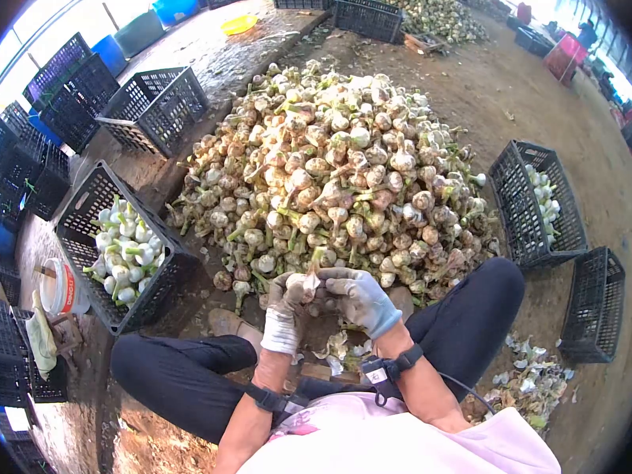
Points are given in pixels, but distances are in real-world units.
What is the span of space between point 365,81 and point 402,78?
0.491 metres

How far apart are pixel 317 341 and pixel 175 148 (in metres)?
0.810

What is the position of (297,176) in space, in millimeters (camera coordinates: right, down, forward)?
(-43, -140, 553)

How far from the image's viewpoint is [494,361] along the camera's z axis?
55.7 centimetres

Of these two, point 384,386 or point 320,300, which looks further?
point 320,300

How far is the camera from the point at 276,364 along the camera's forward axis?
340mm

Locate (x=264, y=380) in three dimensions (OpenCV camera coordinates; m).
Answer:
(-0.080, 0.222, 0.323)

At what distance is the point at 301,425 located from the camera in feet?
0.913

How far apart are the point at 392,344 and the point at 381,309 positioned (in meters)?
0.059

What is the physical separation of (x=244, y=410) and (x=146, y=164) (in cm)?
88.0

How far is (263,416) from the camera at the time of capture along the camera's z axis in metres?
0.295

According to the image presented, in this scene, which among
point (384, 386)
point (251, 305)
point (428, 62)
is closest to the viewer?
point (384, 386)

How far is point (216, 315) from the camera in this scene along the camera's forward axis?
2.052 feet

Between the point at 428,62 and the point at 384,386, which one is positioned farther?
the point at 428,62

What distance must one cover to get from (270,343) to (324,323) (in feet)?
1.115

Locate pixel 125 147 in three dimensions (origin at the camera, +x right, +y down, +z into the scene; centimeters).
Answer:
(-85.0, -40.3, 78.1)

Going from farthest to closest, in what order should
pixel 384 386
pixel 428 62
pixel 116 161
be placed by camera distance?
1. pixel 428 62
2. pixel 116 161
3. pixel 384 386

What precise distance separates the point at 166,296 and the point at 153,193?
376mm

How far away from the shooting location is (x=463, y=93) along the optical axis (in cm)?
92.8

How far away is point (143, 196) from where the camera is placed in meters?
0.697

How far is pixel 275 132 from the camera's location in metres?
0.635

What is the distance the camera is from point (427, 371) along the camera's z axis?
0.293 metres

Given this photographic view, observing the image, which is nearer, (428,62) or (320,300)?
(320,300)
